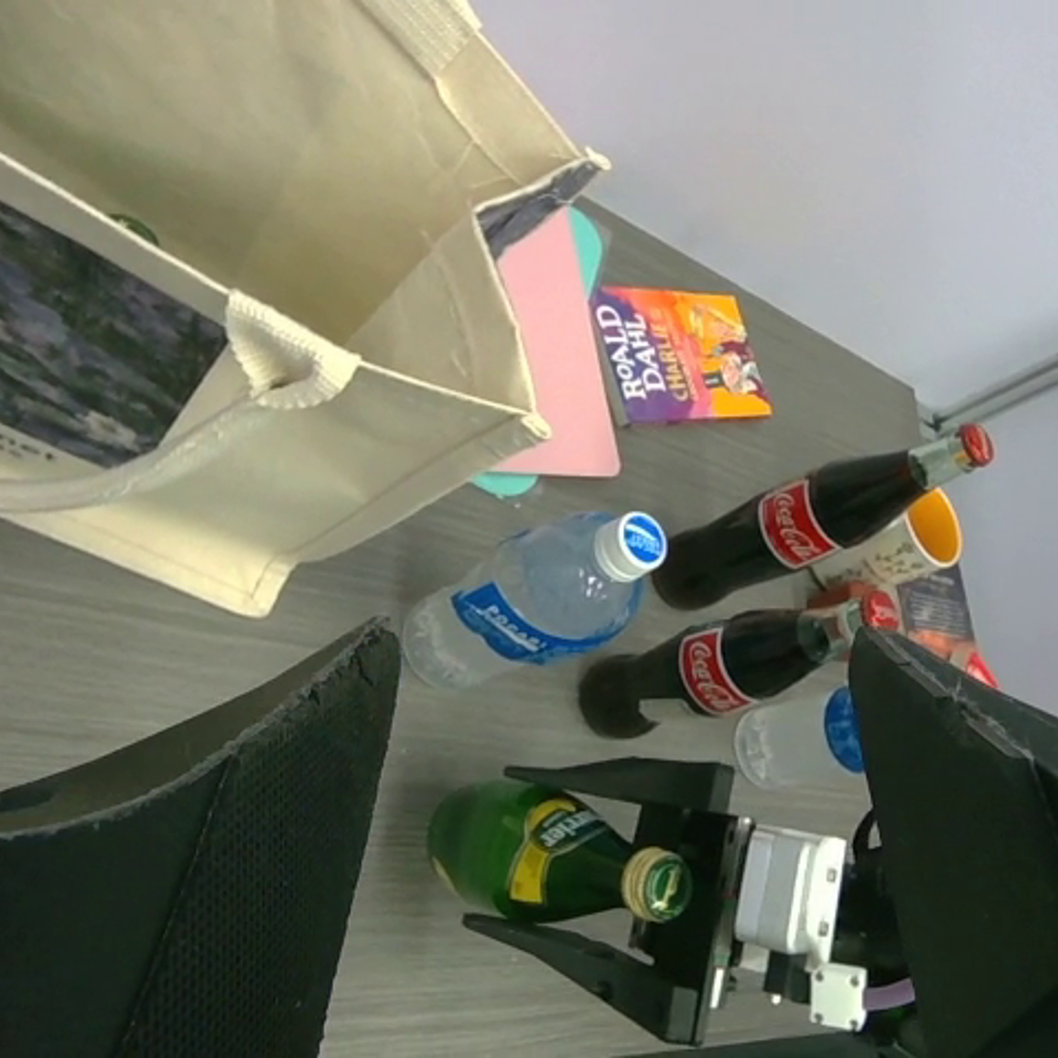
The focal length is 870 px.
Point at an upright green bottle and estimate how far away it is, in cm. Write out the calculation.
Position in the image: (530, 847)
Edge pixels: (541, 923), (579, 800)
Size in the image = √((579 − 541)² + (923 − 800)²) = 129 px
Real size ≈ 5.8 cm
Distance = focal length × real size / size in the image = 870 × 5.8 / 129 = 39.1 cm
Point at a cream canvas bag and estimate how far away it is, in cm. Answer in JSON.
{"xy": [278, 199], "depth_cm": 38.9}
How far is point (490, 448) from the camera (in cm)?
29.6
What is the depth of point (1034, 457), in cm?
105.5
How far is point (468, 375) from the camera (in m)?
0.300
